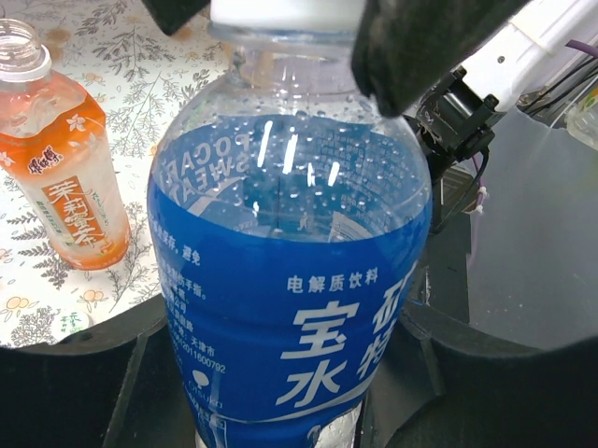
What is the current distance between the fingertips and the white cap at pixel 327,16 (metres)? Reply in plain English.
Straight-line range from the fingertips to the white cap at pixel 327,16: 0.10 meters.
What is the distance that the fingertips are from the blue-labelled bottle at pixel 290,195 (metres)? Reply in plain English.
Straight-line range from the fingertips to the blue-labelled bottle at pixel 290,195: 0.09 meters.
